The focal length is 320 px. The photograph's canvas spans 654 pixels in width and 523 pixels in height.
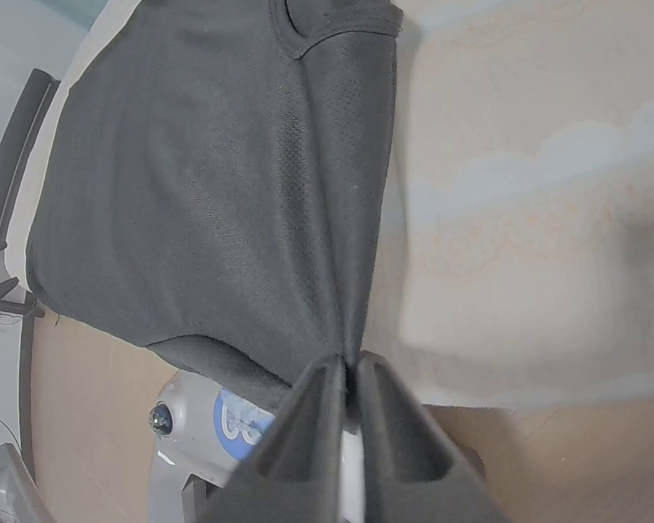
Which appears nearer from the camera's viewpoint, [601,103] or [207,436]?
[601,103]

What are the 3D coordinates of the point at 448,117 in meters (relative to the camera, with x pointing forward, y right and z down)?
(0.098, 0.042, -0.048)

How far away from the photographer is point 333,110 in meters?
0.111

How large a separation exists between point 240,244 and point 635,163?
145 millimetres

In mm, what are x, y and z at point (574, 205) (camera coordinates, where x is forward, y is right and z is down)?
(75, 69, -13)

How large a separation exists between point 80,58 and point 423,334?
1.002 m

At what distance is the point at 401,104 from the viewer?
105 mm

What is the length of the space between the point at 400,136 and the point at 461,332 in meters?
0.068

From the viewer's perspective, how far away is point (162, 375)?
2.985 ft

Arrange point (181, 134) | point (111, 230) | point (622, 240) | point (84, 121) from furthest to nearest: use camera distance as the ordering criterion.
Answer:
point (84, 121) → point (111, 230) → point (181, 134) → point (622, 240)

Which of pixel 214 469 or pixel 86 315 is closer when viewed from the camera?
pixel 86 315

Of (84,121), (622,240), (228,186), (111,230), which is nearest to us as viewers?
(622,240)

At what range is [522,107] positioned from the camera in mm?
84

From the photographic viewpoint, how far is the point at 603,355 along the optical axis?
0.073m

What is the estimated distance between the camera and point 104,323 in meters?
0.238

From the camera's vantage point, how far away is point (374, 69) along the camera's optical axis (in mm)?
105

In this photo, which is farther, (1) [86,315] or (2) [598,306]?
(1) [86,315]

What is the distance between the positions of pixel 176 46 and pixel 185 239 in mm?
177

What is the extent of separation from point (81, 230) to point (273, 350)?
249 millimetres

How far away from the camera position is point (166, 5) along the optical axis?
0.867 ft

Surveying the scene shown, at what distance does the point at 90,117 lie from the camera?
1.036 feet

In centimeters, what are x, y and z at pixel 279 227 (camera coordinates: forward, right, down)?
(12.2, -1.8, -1.3)
